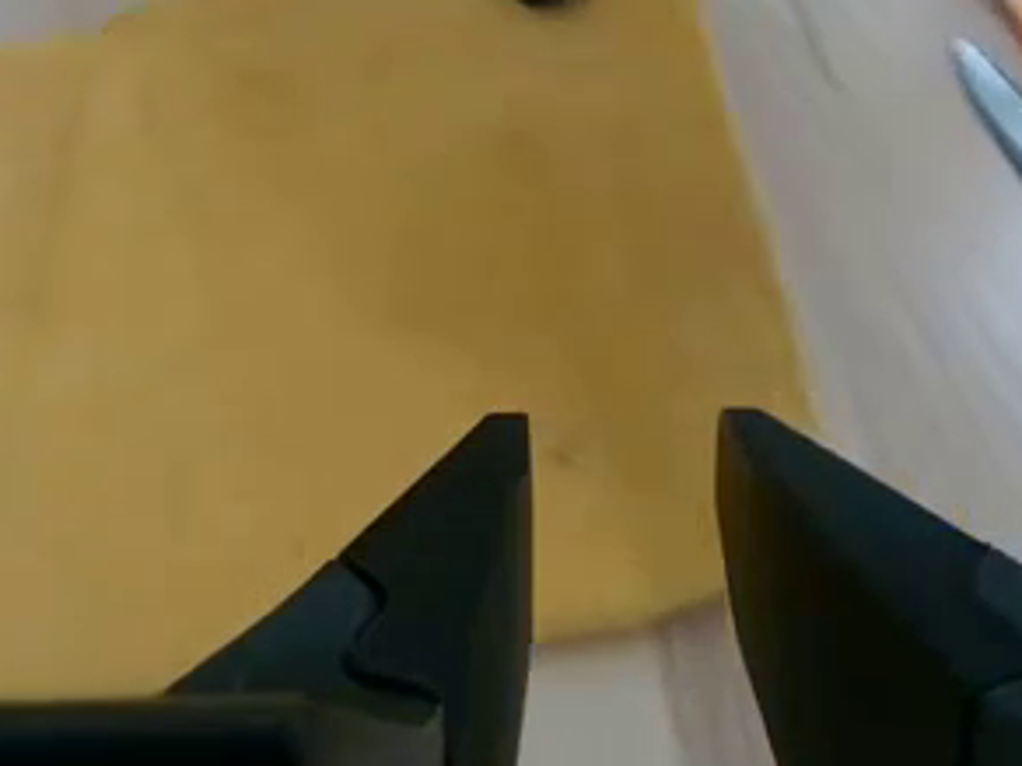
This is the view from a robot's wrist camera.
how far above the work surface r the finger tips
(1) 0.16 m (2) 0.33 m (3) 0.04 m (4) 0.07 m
4

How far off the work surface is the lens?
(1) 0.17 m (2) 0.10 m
1

